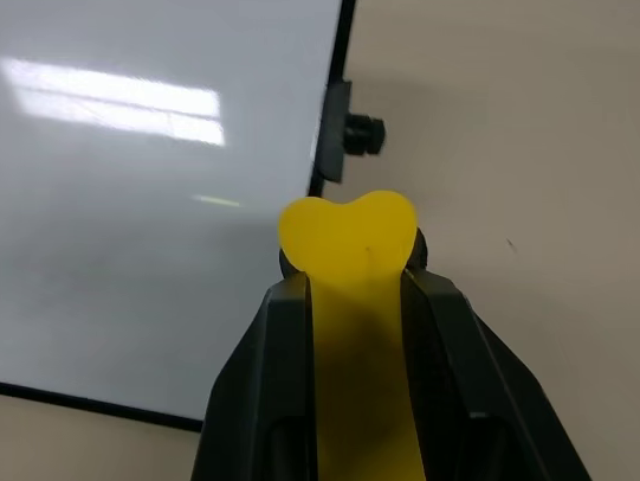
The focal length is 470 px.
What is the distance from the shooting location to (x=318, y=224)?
101mm

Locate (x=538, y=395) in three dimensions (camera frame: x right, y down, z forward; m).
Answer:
(0.031, 0.022, 0.066)

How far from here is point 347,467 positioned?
0.294ft

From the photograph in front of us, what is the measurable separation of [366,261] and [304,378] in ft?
0.129

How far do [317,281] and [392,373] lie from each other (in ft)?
0.079

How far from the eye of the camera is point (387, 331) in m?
0.096

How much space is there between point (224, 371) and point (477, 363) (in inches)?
1.46

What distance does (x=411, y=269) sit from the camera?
96 mm

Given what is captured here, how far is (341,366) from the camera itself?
94 mm

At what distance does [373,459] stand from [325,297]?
33 millimetres

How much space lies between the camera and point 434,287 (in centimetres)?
8.4

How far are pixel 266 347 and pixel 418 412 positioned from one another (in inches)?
1.26

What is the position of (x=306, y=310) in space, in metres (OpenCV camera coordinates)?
(-0.002, 0.012, 0.078)

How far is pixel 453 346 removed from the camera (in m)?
0.069

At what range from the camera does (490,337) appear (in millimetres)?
73

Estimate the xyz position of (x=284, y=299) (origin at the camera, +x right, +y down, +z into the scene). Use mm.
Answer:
(-6, 10, 80)

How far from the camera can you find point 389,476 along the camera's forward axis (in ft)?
0.292
